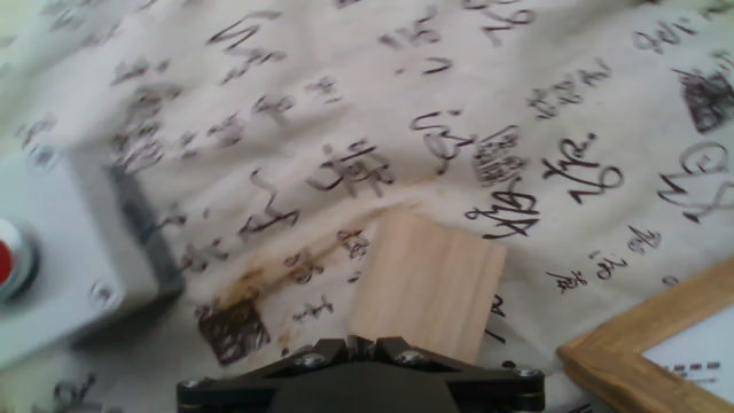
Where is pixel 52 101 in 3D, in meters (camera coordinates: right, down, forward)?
(-0.171, -0.054, 0.280)

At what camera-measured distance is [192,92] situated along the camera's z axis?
278 millimetres

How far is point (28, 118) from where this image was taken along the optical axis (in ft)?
0.92

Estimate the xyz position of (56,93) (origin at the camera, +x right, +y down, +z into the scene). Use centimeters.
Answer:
(-16.9, -5.9, 28.1)

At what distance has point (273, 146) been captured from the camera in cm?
27.2

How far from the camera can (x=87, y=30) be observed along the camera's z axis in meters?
0.28

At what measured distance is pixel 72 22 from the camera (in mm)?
283

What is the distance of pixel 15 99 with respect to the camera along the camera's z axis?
0.916 feet

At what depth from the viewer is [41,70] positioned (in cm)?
28.2

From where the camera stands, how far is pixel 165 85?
0.28 m

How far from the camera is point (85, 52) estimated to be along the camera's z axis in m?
0.28
